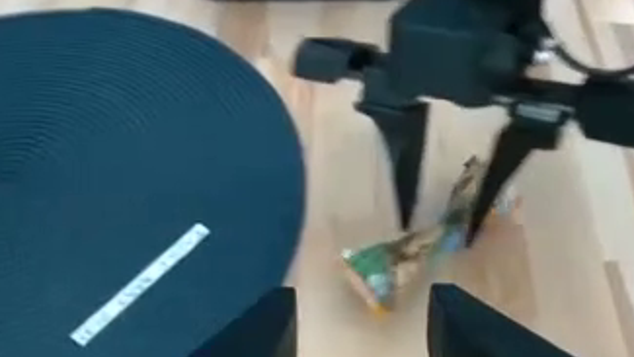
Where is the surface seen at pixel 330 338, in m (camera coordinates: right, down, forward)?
(0.007, 0.086, 0.336)

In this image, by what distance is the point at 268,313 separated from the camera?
9.2cm

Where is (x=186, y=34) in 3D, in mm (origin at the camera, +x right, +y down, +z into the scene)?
(-104, -115, 507)

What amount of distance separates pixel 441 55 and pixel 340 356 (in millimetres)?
162

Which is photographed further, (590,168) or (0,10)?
(0,10)

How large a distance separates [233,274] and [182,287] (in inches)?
1.16

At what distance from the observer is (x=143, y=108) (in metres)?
0.449

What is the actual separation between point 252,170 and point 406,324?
0.143 meters

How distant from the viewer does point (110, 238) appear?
374 millimetres

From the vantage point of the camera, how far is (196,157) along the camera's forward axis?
420 millimetres

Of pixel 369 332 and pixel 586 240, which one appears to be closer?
pixel 369 332

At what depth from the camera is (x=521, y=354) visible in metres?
0.078

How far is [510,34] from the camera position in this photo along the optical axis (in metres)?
0.268

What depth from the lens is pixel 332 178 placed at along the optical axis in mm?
411

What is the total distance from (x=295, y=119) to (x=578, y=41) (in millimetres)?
246

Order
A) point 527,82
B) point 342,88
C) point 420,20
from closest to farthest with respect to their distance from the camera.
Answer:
point 420,20
point 527,82
point 342,88

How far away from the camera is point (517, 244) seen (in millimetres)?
380

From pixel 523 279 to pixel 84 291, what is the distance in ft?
0.820

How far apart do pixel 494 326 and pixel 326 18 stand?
467 mm

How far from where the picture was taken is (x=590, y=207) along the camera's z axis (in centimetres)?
40.0

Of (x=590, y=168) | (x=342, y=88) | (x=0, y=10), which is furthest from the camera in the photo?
(x=0, y=10)

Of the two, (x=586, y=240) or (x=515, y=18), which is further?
(x=586, y=240)

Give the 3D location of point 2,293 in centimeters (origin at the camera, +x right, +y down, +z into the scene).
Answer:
(-17.6, 6.4, 34.7)
